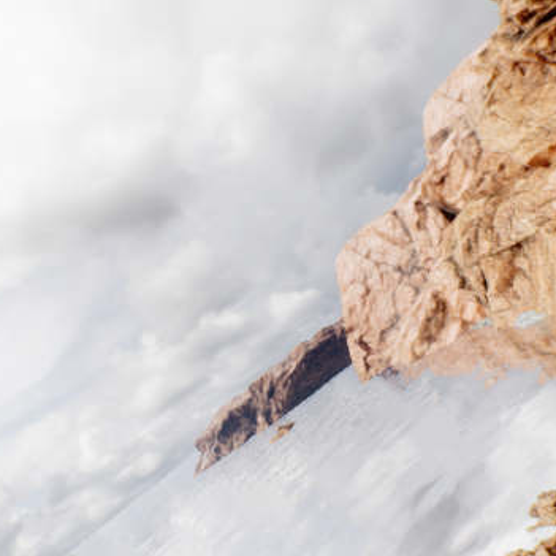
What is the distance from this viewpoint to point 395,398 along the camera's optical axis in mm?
72522

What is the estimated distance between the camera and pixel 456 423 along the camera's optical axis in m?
45.2

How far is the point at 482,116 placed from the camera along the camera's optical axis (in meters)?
67.0

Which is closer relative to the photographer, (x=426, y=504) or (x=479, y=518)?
(x=479, y=518)

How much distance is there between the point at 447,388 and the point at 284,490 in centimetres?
2739

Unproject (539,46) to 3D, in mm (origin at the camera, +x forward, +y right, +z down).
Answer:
(51214, 25817, -22744)

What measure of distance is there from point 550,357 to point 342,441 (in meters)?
34.8

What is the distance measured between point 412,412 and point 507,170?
3771 cm

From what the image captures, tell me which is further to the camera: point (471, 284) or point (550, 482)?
point (471, 284)

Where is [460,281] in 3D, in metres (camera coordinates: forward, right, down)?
(72.53, 25.89, 0.59)

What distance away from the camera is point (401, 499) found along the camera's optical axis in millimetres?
38481

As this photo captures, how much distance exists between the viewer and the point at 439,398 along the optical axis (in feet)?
185

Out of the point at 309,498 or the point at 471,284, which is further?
the point at 471,284

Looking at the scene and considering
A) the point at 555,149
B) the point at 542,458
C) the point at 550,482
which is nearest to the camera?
the point at 550,482

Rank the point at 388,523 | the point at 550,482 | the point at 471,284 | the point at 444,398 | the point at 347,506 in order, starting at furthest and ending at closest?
the point at 471,284 > the point at 444,398 > the point at 347,506 > the point at 388,523 > the point at 550,482

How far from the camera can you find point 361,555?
113ft

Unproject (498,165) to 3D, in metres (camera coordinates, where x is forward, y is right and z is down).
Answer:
(73.47, 31.45, -15.92)

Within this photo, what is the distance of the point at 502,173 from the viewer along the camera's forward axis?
73.1 m

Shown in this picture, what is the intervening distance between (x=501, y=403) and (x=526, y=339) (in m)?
14.1

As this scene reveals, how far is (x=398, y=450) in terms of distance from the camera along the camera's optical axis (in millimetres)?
49900

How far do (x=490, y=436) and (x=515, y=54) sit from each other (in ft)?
134

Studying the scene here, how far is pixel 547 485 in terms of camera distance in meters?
26.9

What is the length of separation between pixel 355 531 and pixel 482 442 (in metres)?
11.9
